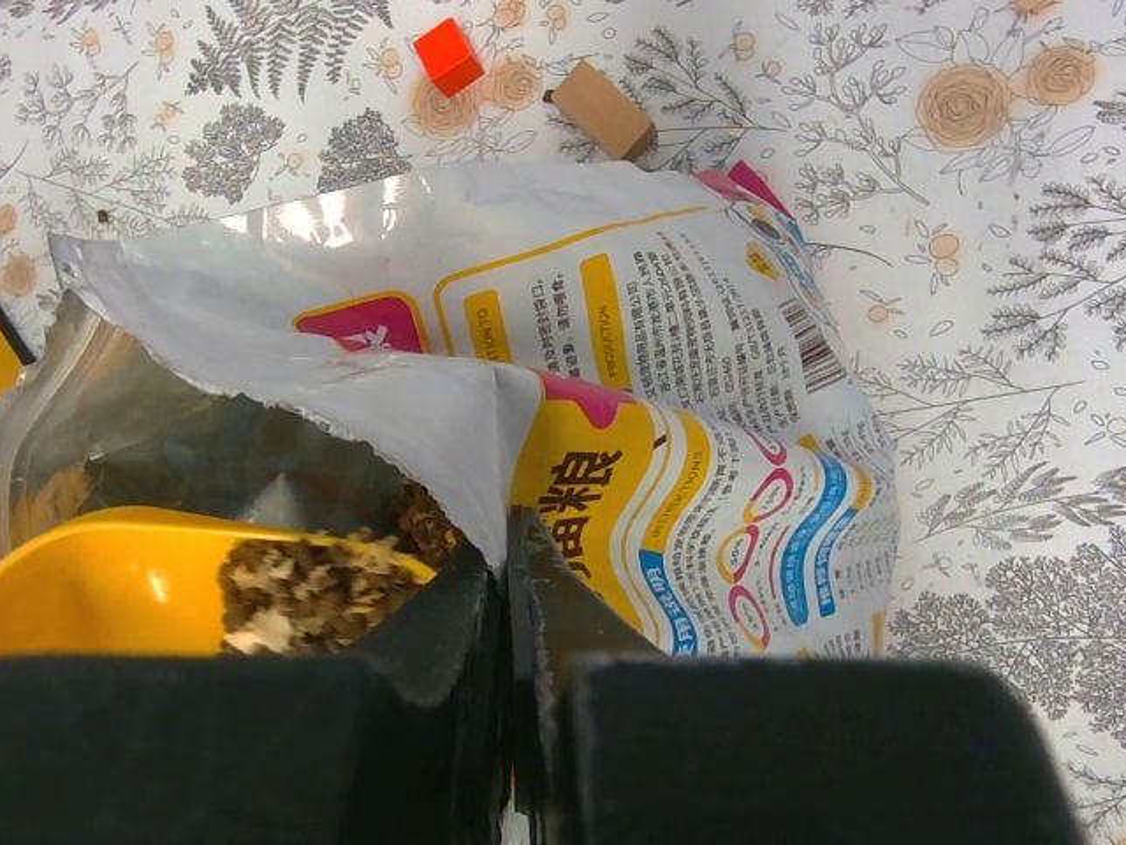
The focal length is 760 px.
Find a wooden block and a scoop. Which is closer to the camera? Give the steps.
Wooden block: at (590, 101), depth ≈ 37.9 cm
Scoop: at (62, 588), depth ≈ 18.9 cm
Compare the depths: 18.9 < 37.9
Closer to the camera: scoop
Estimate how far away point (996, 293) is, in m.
0.358
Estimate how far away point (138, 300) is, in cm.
15.7
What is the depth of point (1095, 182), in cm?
34.5
